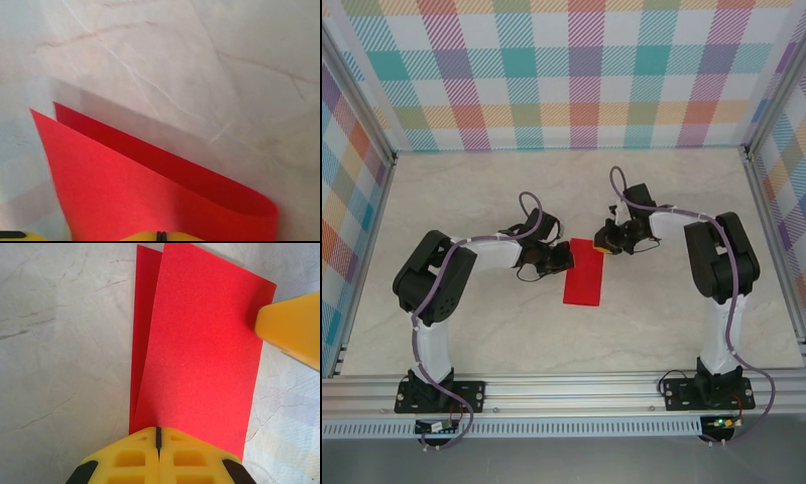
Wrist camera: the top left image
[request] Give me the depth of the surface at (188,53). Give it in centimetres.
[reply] 8.2 cm
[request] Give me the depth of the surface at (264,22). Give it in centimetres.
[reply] 6.7 cm
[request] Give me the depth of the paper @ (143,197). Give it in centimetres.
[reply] 10.4 cm
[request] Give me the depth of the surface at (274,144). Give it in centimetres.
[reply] 7.4 cm
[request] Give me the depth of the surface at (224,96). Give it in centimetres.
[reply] 7.9 cm
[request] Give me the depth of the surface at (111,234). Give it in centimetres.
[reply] 12.9 cm
